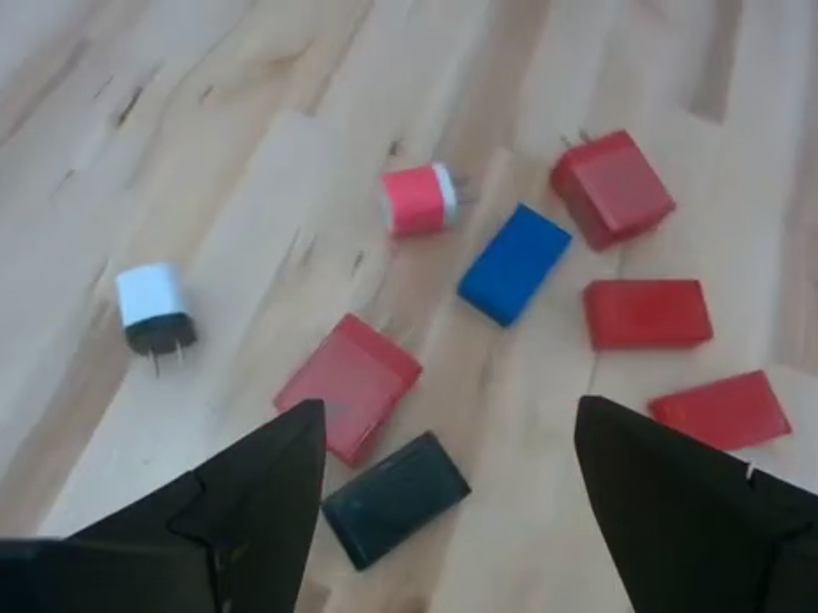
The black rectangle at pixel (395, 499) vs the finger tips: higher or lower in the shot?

Lower.

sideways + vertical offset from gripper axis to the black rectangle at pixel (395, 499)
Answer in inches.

Left 0.6 in, down 4.1 in.

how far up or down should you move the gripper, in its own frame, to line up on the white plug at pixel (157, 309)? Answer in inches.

Down 1.1 in.

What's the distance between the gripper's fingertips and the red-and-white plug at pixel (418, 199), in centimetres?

About 20.4 cm.

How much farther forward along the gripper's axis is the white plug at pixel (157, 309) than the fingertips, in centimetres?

About 14.8 cm.

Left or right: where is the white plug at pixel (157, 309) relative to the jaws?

Left.

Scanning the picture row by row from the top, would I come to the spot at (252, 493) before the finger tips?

No.

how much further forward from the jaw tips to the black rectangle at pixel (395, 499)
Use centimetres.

About 11.4 cm.

